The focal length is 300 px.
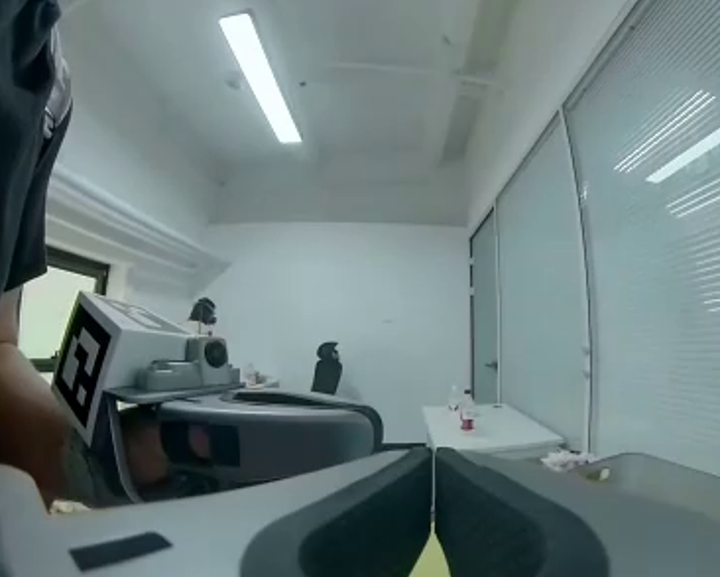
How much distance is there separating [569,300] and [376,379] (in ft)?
7.314

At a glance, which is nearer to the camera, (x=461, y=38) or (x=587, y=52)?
(x=587, y=52)

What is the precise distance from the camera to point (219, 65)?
2.228 m

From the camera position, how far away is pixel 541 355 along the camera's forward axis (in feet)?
4.519

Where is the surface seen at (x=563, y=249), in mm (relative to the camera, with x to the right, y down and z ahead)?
(949, -198, 1192)

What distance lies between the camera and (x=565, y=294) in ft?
3.829

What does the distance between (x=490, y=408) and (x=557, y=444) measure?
0.650 meters

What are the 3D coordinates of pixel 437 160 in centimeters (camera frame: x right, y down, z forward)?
(86.9, -152.5, 329.7)

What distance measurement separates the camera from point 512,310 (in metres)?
1.835

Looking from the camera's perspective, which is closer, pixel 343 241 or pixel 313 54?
pixel 313 54

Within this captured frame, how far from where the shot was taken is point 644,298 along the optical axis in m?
0.680

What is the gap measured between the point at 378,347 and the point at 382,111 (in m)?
2.429

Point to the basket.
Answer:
(687, 489)

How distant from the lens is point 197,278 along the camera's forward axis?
3.474m

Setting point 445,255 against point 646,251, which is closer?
point 646,251

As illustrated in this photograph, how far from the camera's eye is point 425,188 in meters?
3.358

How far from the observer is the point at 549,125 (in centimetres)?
127.3

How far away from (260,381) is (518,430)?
2.331 m
